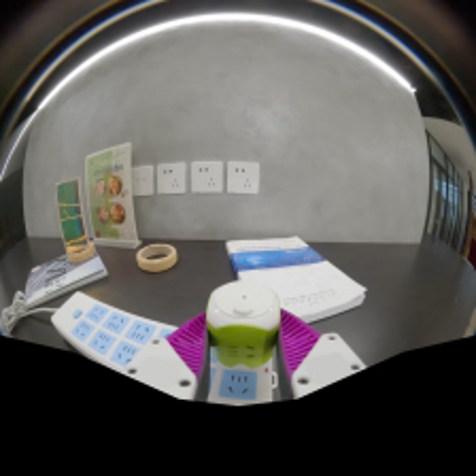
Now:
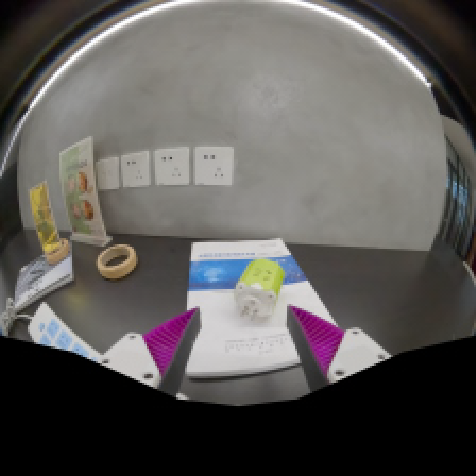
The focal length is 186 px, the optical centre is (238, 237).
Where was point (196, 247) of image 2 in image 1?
[231, 244]
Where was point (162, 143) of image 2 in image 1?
[198, 156]
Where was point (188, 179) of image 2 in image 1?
[221, 188]
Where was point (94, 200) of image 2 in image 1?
[128, 204]
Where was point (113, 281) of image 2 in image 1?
[156, 274]
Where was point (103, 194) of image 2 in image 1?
[135, 199]
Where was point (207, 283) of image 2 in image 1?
[252, 265]
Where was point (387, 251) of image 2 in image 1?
[382, 244]
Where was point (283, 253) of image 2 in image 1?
[302, 246]
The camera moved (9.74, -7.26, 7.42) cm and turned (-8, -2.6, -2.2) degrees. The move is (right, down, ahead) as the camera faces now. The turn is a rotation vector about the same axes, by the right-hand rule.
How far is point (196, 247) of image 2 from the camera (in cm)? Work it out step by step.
Same point in image 1: (231, 244)
Lens distortion: small
With the camera's turn undone = (231, 244) rotated by (8, 2.6, 2.2) degrees = (240, 218)
Parallax in x = 240 - 196 = 44 px
Pixels from centre = 240 - 238 = 2 px
Depth = (focal length * move right - pixels from centre * move ahead) / parallax = (186 * 9.74 - 2 * 7.42) / 44 = (1811.64 - 14.84) / 44 = 1796.8 / 44 = 40.8 cm
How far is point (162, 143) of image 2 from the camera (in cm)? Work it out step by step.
Same point in image 1: (198, 156)
Lens distortion: too large to triangulate
Estimated depth ≈ 36.6 cm
